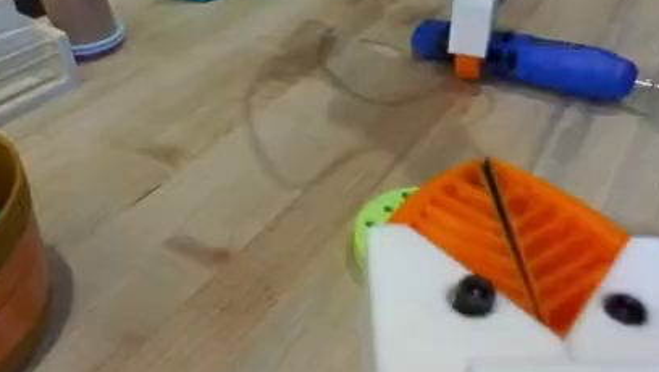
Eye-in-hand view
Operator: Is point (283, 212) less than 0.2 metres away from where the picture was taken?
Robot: no
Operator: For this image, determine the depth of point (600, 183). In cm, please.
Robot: 44.4 centimetres
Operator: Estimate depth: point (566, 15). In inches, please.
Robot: 26.4 inches
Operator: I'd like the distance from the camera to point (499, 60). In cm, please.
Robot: 53.4 centimetres
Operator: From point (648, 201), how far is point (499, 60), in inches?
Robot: 7.2 inches
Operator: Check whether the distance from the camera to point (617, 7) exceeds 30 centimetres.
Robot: yes
